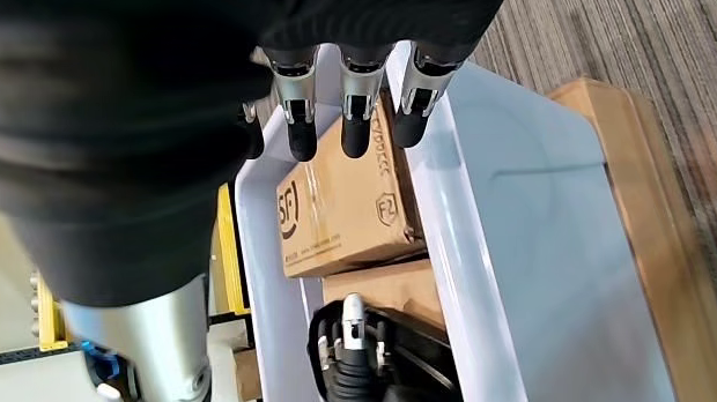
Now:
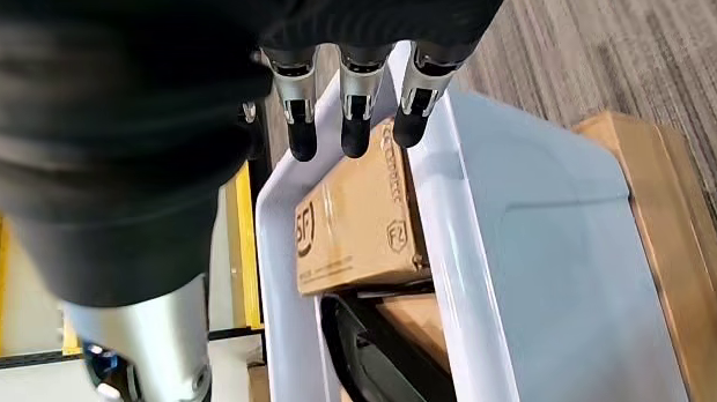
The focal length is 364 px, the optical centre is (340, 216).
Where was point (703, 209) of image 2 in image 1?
[671, 174]
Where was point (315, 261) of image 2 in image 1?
[301, 242]
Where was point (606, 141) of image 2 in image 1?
[581, 108]
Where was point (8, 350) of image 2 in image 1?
out of view
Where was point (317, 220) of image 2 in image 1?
[301, 199]
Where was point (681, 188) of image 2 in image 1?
[651, 152]
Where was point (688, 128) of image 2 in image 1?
[656, 94]
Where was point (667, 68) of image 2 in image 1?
[637, 35]
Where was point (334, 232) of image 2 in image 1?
[320, 211]
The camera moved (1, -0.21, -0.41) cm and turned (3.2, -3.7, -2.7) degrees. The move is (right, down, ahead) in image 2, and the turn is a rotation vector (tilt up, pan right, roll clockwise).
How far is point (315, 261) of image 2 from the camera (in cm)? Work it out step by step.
Same point in image 1: (301, 242)
Lens distortion: small
Without the rotation = (301, 242) rotated by (-3.2, 3.7, 2.7) degrees = (323, 261)
Shift in x = 323 - 315 = 8 px, too small to triangulate
Estimated depth ~ 43.9 cm
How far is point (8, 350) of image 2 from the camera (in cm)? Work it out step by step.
Same point in image 1: out of view, so can't triangulate
Estimated depth ~ 143.2 cm
